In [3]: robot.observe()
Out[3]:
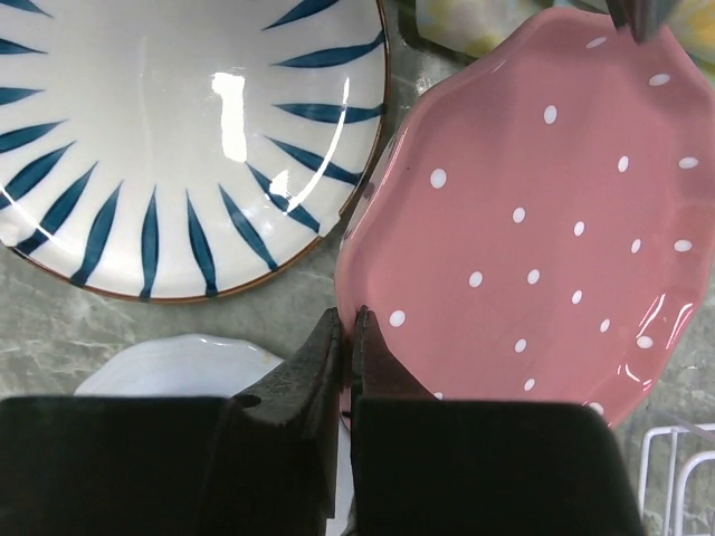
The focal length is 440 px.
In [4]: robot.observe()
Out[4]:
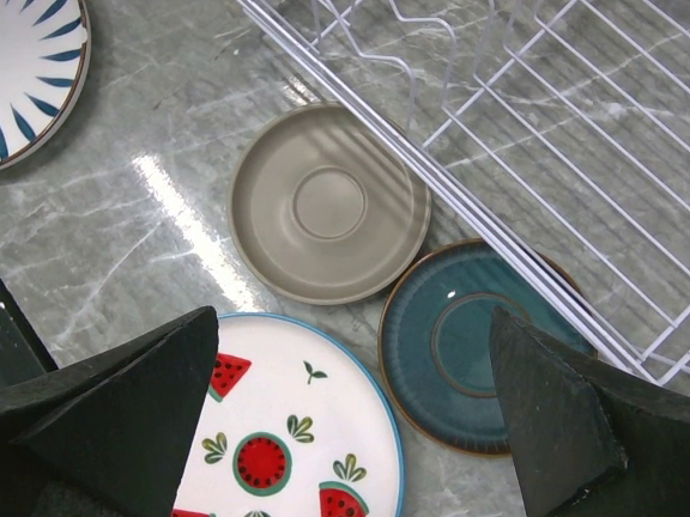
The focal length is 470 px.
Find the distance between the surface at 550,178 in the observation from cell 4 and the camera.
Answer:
Looking through the camera, the surface at 550,178 in the observation from cell 4 is about 32.3 centimeters away.
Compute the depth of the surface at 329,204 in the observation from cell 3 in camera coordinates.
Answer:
From the lens, the surface at 329,204 in the observation from cell 3 is about 20.2 centimeters away.
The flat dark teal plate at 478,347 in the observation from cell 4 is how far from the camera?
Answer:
Seen from the camera, the flat dark teal plate at 478,347 in the observation from cell 4 lies at a depth of 31.2 centimeters.
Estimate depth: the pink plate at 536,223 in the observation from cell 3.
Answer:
Along the camera's viewing axis, the pink plate at 536,223 in the observation from cell 3 is 17.1 centimeters out.
